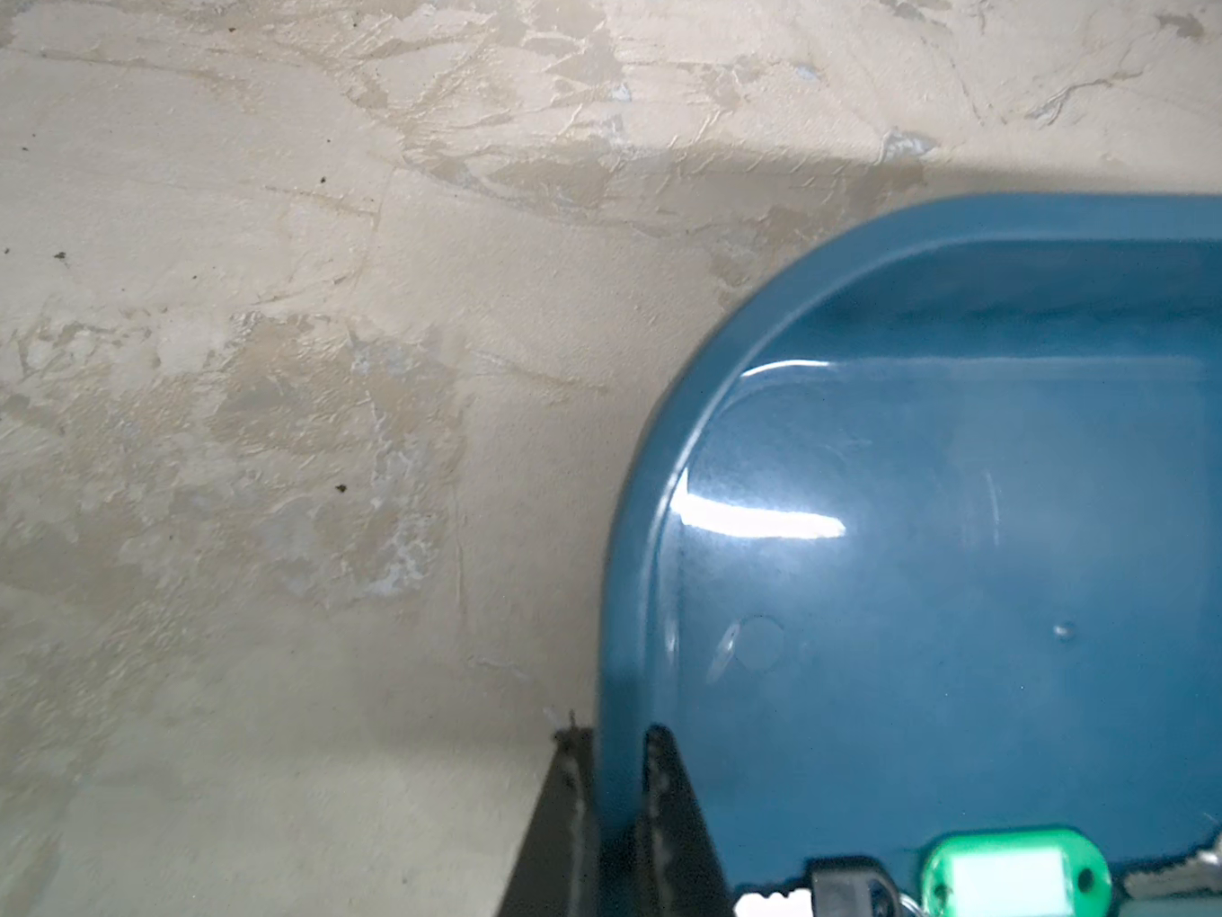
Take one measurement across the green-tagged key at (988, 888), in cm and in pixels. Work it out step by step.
Physical span ≈ 4.5 cm
Edge pixels: (921, 893), (1111, 879)
Span in the image = √((1111 - 921)² + (893 - 879)²) = 191 px
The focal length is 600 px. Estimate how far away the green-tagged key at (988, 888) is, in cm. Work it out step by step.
Distance = focal length · physical span / span in the image = 600 · 4.5 / 191 = 14.1 cm
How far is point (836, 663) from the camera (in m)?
0.139
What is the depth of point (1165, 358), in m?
0.145
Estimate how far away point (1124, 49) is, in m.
0.258
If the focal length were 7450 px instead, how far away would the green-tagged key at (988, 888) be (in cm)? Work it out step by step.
Distance = focal length · physical span / span in the image = 7450 · 4.5 / 191 = 175.5 cm
